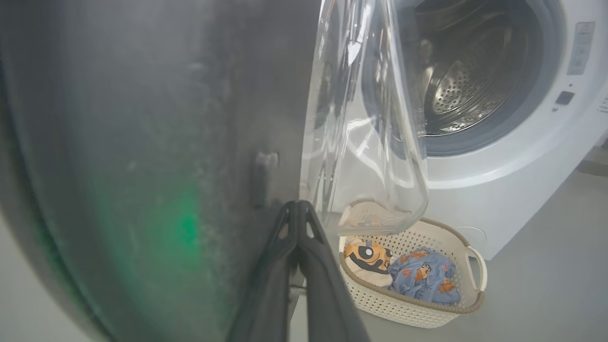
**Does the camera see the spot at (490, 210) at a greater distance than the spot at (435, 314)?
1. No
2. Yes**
2. Yes

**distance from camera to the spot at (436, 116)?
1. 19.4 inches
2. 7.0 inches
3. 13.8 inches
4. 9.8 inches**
1. 19.4 inches

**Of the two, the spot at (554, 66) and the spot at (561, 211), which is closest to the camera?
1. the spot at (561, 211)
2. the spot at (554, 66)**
2. the spot at (554, 66)

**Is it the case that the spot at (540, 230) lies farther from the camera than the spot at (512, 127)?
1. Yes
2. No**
1. Yes

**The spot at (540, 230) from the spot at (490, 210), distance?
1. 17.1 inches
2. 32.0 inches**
1. 17.1 inches

